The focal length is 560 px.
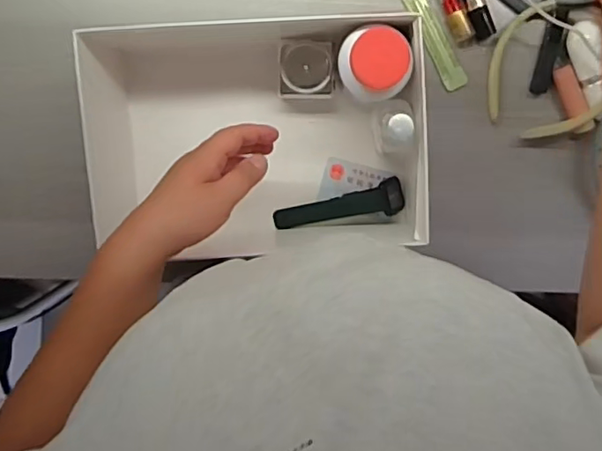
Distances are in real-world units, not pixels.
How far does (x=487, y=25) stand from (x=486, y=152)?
0.13 meters

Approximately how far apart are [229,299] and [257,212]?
274 mm

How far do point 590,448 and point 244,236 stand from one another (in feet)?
1.35

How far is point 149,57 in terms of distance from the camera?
1.941 feet

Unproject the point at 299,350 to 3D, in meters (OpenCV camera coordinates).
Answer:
(0.000, 0.067, 0.305)

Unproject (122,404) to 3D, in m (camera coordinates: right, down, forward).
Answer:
(-0.091, 0.091, 0.298)

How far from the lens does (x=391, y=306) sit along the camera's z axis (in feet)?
1.03

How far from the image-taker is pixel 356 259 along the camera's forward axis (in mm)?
353

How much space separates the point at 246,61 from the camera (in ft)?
2.09

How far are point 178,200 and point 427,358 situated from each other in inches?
9.11

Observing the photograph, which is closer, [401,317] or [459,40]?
[401,317]

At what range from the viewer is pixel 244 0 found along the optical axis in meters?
0.58

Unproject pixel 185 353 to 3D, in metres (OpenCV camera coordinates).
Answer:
(-0.061, 0.068, 0.308)

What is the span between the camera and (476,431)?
257 millimetres

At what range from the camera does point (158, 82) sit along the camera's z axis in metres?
0.61

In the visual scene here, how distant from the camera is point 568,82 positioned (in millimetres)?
569

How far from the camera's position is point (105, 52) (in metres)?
0.56

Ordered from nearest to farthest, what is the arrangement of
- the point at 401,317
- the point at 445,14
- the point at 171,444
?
1. the point at 171,444
2. the point at 401,317
3. the point at 445,14

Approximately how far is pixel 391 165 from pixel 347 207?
0.07 metres

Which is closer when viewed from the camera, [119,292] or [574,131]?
[119,292]

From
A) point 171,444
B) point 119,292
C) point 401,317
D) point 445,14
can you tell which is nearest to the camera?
point 171,444

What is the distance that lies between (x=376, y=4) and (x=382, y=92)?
5.45 inches
